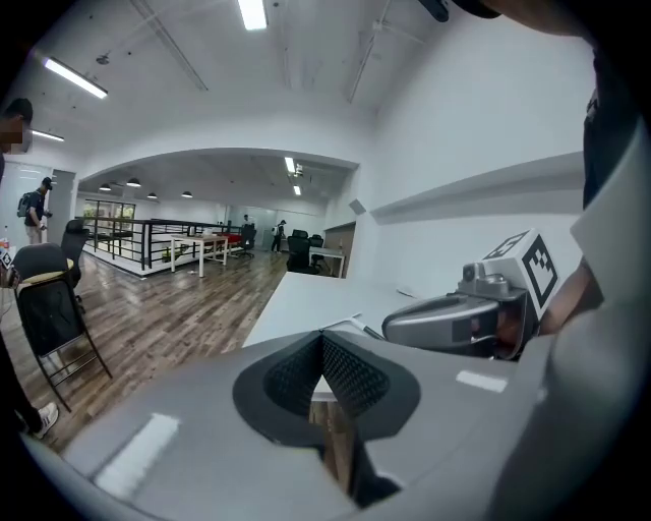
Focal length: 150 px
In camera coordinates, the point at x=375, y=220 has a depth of 190 centimeters.
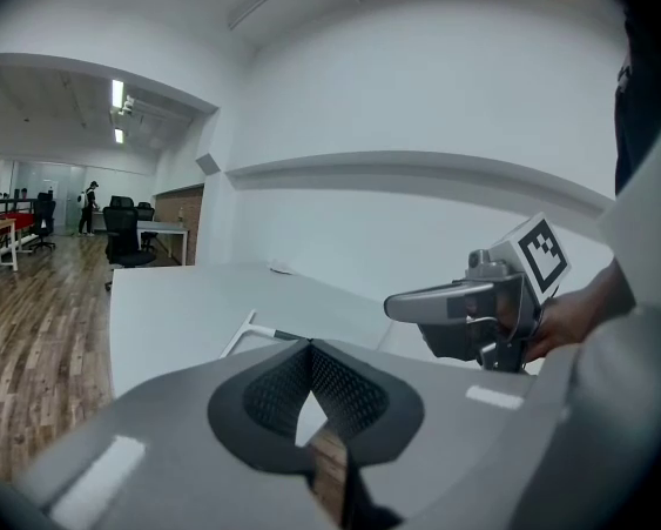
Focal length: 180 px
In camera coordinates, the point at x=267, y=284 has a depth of 86 centimeters.
